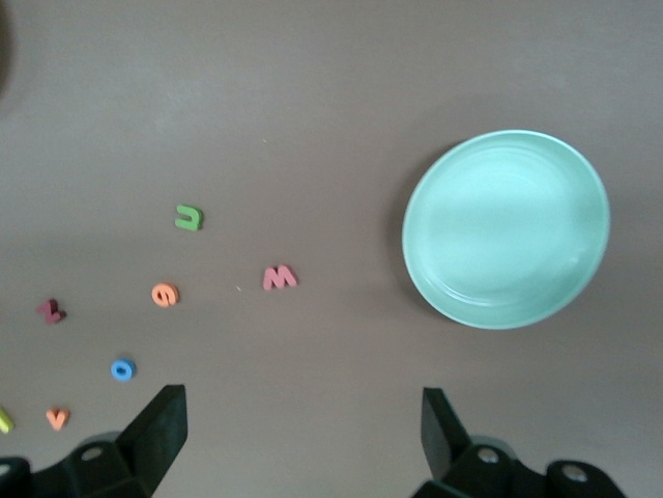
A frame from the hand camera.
### What depth would a depth sensor at the camera report for the spot at column 624, row 27?
(A) 159.4 centimetres (B) 76.1 centimetres (C) 36.3 centimetres
C

### Quick one: the spot at column 514, row 204 or the spot at column 148, row 420, which is farther out from the camera?
(A) the spot at column 148, row 420 (B) the spot at column 514, row 204
B

### Range to the spot at column 544, row 381?
(A) 45.9 centimetres (B) 74.0 centimetres
A

### Where along the depth axis is the spot at column 579, row 395, counting from the camera?
(A) 46.2 centimetres (B) 29.3 centimetres
A

### Find the depth of the spot at column 321, row 360.
(A) 30.4 centimetres (B) 20.1 centimetres (C) 13.2 centimetres (D) 46.1 centimetres
D

### The spot at column 624, row 27 is how far from the spot at column 544, row 381?
(A) 11.0 centimetres (B) 36.8 centimetres (C) 20.1 centimetres
B

### From where this photo was taken, how far away is the spot at column 275, row 343?
(A) 45.7 centimetres (B) 19.8 centimetres (C) 30.1 centimetres
A

